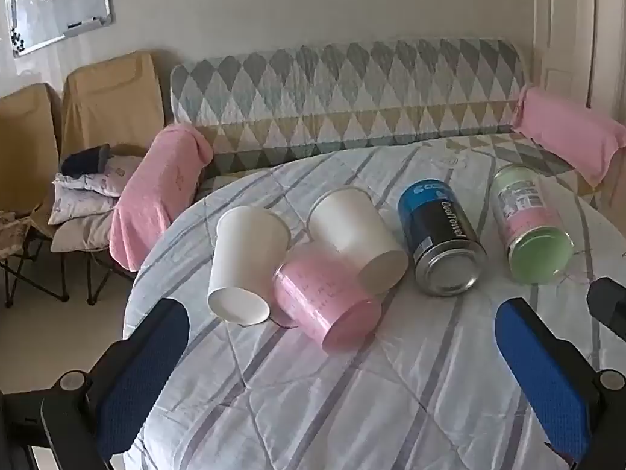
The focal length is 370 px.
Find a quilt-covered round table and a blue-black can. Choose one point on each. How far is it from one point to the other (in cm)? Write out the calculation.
Quilt-covered round table: at (348, 431), depth ≈ 20.3 cm
Blue-black can: at (441, 241), depth ≈ 28.9 cm
Difference across the image ≈ 13.7 cm
Depth difference = 28.9 - 20.3 = 8.6 cm
Distance = √(difference across the image² + depth difference²) = √(13.7² + 8.6²) = 16.2 cm
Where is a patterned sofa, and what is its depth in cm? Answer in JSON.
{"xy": [348, 99], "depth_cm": 141.7}
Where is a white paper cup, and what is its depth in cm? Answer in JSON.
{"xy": [247, 265], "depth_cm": 28.3}
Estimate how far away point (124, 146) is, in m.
1.367
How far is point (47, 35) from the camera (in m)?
1.167
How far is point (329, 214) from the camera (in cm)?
33.2
